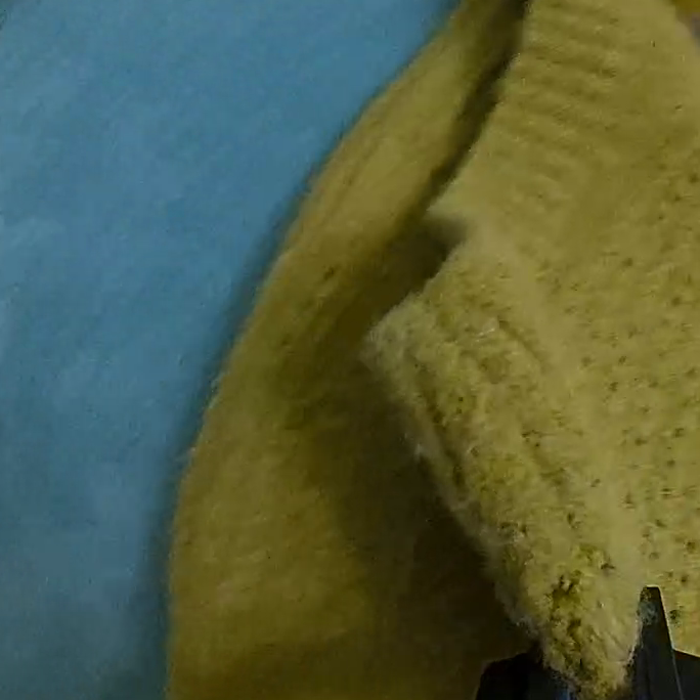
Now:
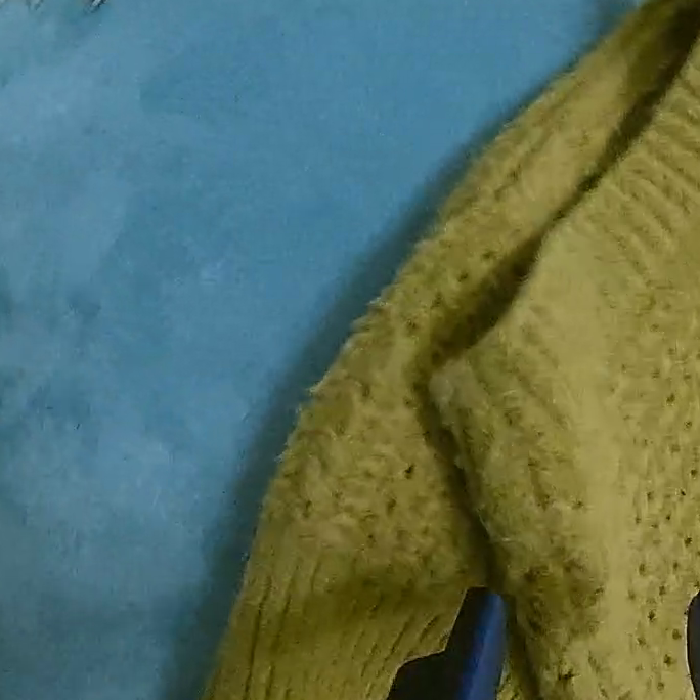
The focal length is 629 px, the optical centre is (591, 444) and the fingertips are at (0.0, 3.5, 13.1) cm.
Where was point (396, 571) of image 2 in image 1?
[303, 623]
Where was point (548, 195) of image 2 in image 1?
[387, 197]
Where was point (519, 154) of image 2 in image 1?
[351, 165]
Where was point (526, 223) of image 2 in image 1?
[369, 228]
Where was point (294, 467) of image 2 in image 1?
[188, 533]
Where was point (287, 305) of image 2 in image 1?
[156, 377]
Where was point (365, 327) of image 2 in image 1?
[223, 384]
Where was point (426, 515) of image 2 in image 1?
[318, 563]
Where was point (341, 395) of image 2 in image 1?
[215, 455]
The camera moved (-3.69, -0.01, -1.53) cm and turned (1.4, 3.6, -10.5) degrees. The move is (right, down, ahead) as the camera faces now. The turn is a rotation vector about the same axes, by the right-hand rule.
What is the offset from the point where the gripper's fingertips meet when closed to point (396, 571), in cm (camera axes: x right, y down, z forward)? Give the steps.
In image 1: (303, 623)
Lens distortion: too large to triangulate
Depth by eye ≈ 14.1 cm
Right of the camera ≈ -4.6 cm
Down from the camera ≈ 3.0 cm
From the fingertips = (right, down, depth) - fingertips = (-4.6, 3.0, 14.1) - (0.0, 3.5, 13.1) = (-4.6, -0.5, 1.0) cm
Between the fingers? maybe
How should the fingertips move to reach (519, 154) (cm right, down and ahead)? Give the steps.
In image 1: (351, 165)
Lens distortion: too large to triangulate
Depth by eye ≈ 15.0 cm
Right of the camera ≈ -1.9 cm
Down from the camera ≈ -7.5 cm
From the fingertips = (right, down, depth) - fingertips = (-1.9, -7.5, 15.0) - (0.0, 3.5, 13.1) = (-1.9, -11.0, 1.9) cm
Between the fingers? no
